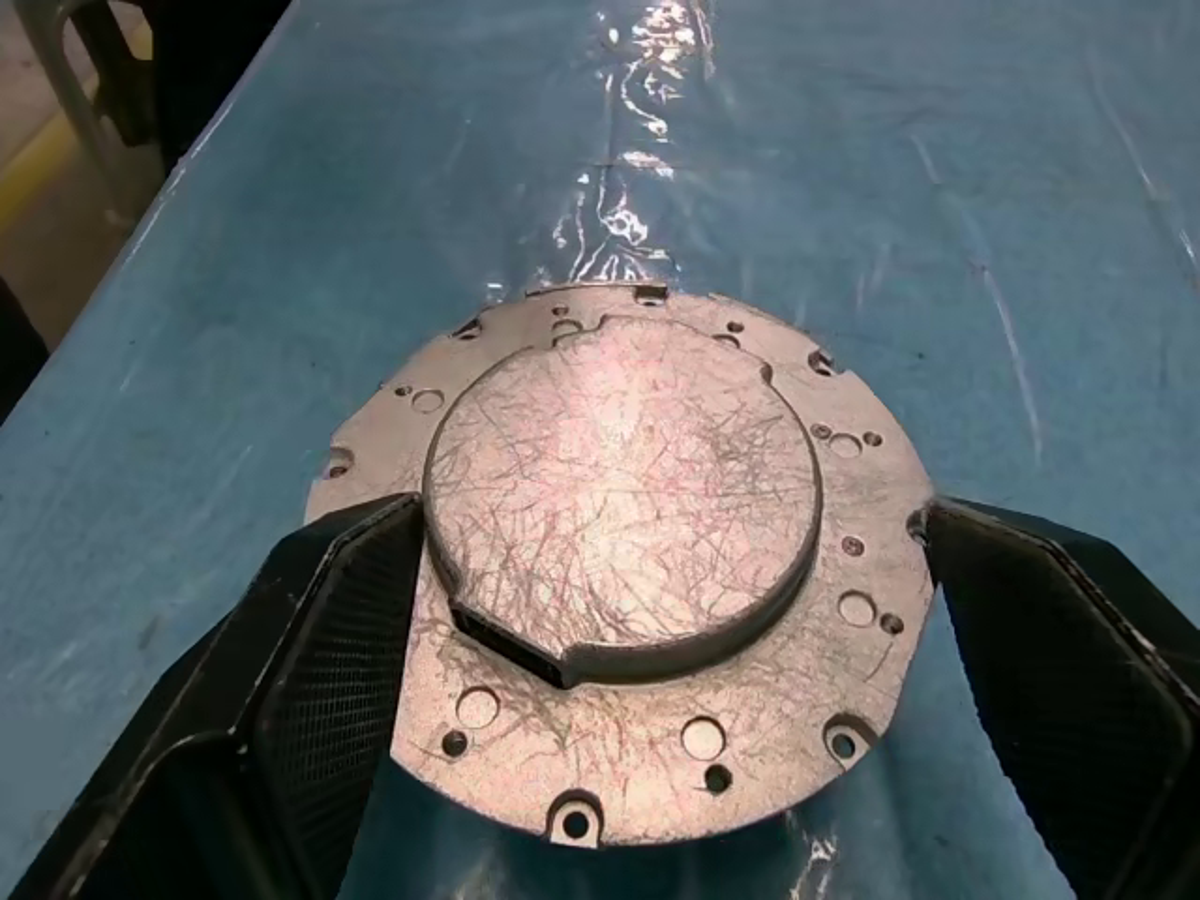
the lid, width
Give it in inches. -> 3.1 in
At what distance from the camera does the lid appear in inches? -> 3.9 in
